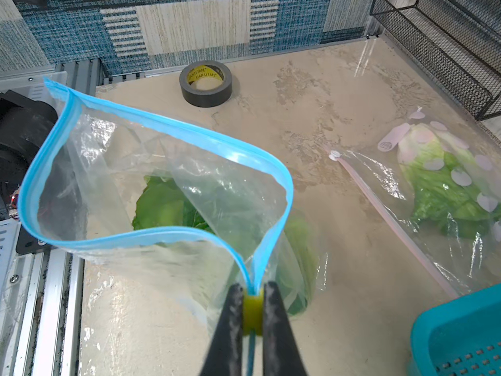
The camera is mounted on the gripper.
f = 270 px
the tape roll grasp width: 103 mm
